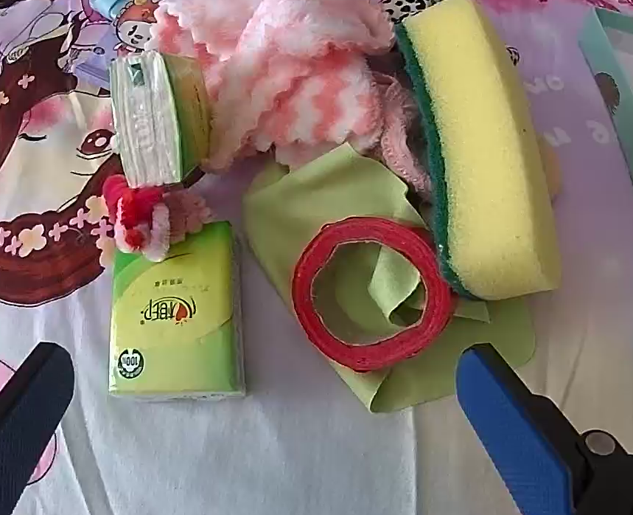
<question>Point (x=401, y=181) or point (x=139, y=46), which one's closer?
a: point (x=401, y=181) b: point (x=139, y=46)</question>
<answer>a</answer>
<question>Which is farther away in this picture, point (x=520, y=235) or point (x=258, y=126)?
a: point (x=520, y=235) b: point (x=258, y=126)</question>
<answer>b</answer>
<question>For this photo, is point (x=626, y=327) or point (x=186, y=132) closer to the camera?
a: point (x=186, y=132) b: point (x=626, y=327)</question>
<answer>a</answer>
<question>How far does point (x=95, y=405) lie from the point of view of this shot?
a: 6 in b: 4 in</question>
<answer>a</answer>
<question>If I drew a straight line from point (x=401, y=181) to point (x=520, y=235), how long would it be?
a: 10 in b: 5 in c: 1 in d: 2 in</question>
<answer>d</answer>
